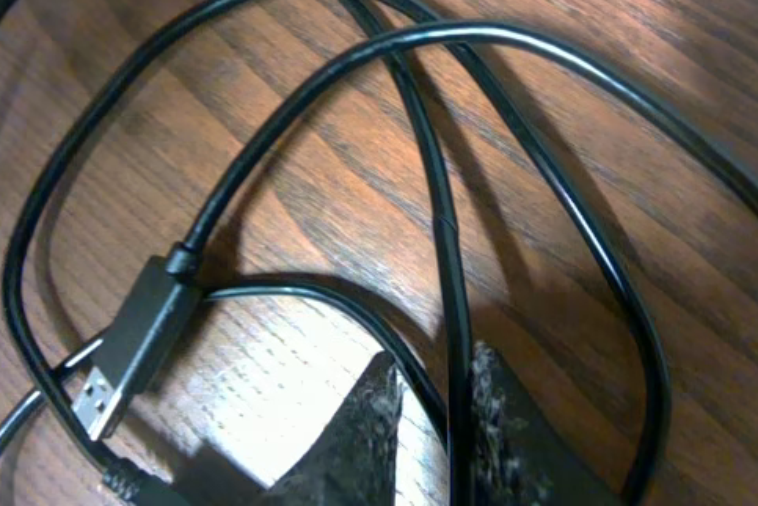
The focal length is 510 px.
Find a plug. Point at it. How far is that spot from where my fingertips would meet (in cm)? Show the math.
Where the fingertips would meet: pixel (422, 408), depth ~ 9.5 cm
Plug: pixel (165, 296), depth ~ 11.0 cm
Forward = object depth - fingertip depth = 11.0 - 9.5 = 1.5 cm
Right of the fingertips ~ -5.6 cm
Down from the fingertips ~ -1.9 cm
Straight-line distance = sqrt(forward**2 + right**2 + down**2) = sqrt(1.5**2 + (-5.6)**2 + (-1.9)**2) = 6.1 cm
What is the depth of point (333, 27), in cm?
12.5
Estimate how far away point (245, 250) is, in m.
0.122
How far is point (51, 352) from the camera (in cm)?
12.8
